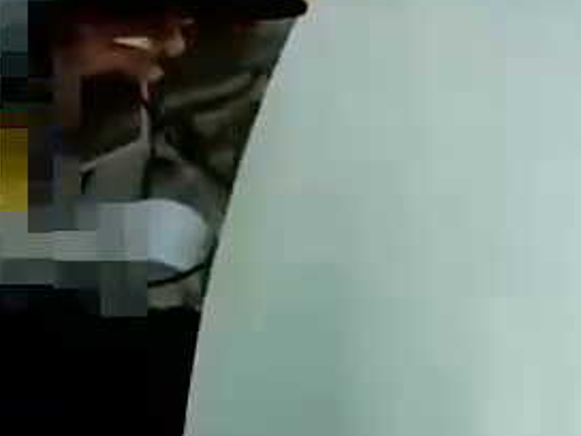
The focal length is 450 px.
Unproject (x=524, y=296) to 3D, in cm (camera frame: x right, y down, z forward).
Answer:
(8.2, 2.6, 14.2)

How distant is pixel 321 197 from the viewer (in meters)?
0.196

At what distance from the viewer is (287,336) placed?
0.535 feet

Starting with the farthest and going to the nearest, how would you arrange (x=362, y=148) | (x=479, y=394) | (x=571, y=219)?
(x=362, y=148) > (x=571, y=219) > (x=479, y=394)

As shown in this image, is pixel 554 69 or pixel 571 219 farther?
pixel 554 69

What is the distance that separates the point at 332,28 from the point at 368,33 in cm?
2.7

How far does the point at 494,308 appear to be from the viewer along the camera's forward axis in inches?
5.65

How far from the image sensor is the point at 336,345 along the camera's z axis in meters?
0.155

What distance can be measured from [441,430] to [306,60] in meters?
0.217

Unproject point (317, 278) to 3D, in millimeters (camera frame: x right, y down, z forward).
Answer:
(10, 23, 173)

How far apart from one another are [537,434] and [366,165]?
5.18 inches

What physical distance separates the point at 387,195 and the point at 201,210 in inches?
8.77

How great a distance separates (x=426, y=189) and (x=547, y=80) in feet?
0.329

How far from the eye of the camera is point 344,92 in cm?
23.4

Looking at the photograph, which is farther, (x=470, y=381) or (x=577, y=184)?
(x=577, y=184)

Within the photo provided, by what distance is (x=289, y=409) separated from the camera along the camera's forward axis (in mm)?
147

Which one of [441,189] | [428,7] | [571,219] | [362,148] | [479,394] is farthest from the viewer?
[428,7]

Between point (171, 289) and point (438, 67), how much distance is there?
0.822 ft

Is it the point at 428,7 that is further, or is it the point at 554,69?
the point at 428,7

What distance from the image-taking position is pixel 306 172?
20.7cm

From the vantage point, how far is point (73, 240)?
0.367 meters

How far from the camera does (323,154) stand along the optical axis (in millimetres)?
211

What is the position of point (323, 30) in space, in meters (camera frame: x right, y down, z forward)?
(0.014, -0.124, 0.281)
